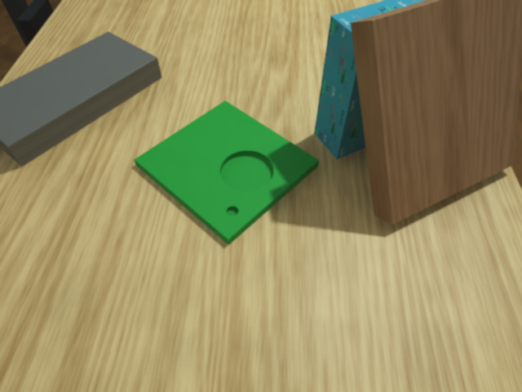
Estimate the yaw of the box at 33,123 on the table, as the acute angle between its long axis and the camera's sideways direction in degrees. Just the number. 51
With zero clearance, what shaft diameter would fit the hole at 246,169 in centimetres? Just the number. 4.8
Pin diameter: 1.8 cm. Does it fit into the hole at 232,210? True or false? False
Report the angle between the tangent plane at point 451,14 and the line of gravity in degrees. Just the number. 29
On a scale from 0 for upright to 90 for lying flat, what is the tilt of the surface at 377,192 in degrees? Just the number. 0
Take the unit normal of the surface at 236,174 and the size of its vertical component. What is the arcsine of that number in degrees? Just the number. 90
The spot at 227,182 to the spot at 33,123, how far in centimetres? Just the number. 18.9
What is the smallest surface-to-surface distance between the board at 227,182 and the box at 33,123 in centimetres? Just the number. 8.2
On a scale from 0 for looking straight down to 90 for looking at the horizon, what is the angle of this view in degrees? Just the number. 37
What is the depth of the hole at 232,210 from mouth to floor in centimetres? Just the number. 0.4
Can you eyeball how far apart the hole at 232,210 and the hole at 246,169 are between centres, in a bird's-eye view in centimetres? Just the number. 4.6
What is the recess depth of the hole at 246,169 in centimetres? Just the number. 0.6
